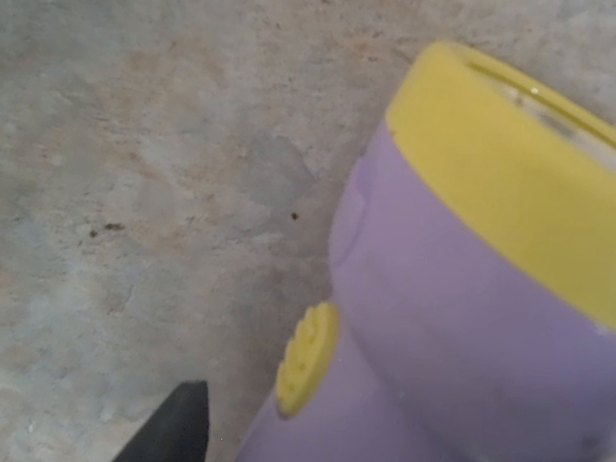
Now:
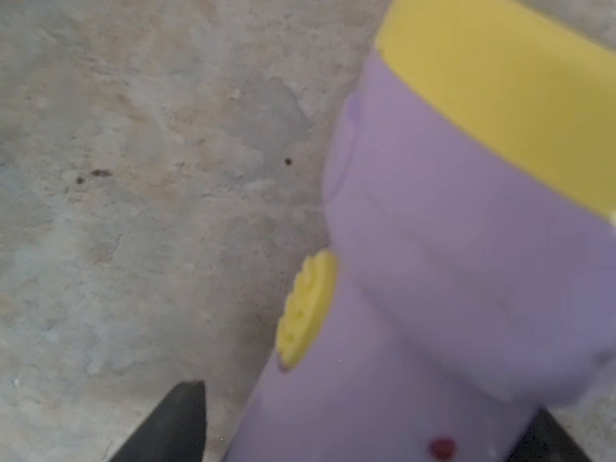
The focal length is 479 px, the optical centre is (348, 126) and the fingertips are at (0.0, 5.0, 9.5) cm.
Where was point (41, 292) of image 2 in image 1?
[55, 341]
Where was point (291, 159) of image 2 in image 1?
[297, 214]
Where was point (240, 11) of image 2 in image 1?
[247, 75]
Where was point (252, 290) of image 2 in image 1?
[261, 339]
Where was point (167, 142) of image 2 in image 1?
[177, 198]
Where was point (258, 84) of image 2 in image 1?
[265, 143]
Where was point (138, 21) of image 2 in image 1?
[149, 83]
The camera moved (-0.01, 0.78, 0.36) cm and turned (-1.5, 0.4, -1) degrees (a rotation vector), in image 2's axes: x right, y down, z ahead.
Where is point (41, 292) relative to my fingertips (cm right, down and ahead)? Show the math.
Same point in image 1: (55, 341)
Lens distortion: small, but non-square pixels can throw off triangulation
Depth ≈ 11.3 cm
Right of the camera ≈ -7.2 cm
Down from the camera ≈ 3.7 cm
Offset = (right, down, depth) - fingertips = (-7.2, 3.7, 11.3) - (0.0, 5.0, 9.5) = (-7.2, -1.3, 1.8) cm
Would the fingertips close on that exact spot? no
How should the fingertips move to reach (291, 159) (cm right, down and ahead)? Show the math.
Same point in image 1: (297, 214)
Lens distortion: small, but non-square pixels can throw off triangulation
Depth ≈ 9.3 cm
Right of the camera = (x - centre x) · depth / focal length = (291 - 348) · 9.3 / 479 = -1.1 cm
Down from the camera = (y - centre y) · depth / focal length = (159 - 126) · 9.3 / 479 = 0.6 cm
Offset = (right, down, depth) - fingertips = (-1.1, 0.6, 9.3) - (0.0, 5.0, 9.5) = (-1.1, -4.4, -0.2) cm
Would the fingertips close on that exact spot? no
